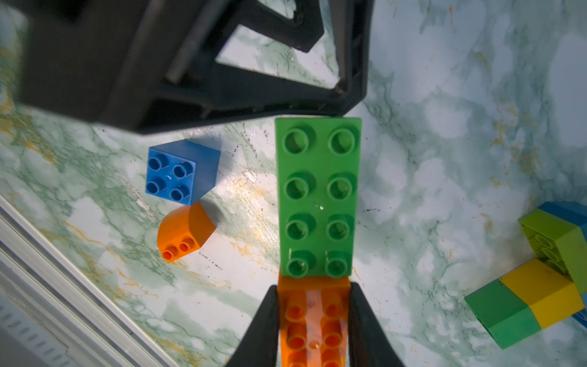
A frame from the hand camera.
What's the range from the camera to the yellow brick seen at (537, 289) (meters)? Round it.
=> Approximately 0.18 meters
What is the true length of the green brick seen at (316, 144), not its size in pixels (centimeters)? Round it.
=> Approximately 6 centimeters
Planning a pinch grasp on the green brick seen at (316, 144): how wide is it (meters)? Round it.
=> Approximately 0.03 meters
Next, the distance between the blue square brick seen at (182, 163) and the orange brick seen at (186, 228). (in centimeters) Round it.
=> Approximately 5 centimeters
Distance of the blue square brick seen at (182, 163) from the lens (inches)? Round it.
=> Approximately 5 inches
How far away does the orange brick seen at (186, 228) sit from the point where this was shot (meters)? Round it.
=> Approximately 0.16 meters
